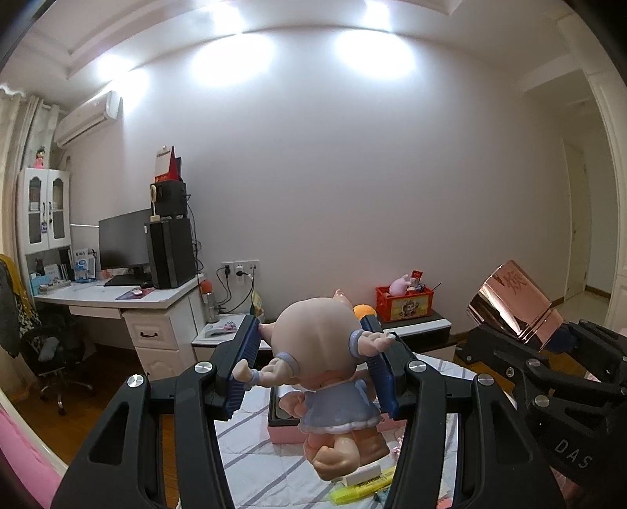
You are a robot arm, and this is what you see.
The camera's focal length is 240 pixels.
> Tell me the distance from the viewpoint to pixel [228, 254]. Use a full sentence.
From the lens, pixel [228, 254] is about 144 centimetres away.
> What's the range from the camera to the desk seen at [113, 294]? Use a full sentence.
The distance from the camera to the desk seen at [113, 294] is 102 centimetres.
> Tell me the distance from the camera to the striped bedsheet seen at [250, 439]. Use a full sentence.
The range from the camera to the striped bedsheet seen at [250, 439] is 29 centimetres.
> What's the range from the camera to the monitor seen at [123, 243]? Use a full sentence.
The monitor seen at [123, 243] appears at a camera distance of 123 centimetres.
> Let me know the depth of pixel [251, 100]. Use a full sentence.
Relative to the camera, pixel [251, 100] sits at a depth of 130 centimetres.
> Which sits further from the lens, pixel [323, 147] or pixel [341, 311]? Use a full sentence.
Of pixel [341, 311] and pixel [323, 147], the camera is farther from pixel [323, 147].
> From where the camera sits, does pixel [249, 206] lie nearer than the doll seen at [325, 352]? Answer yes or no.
no
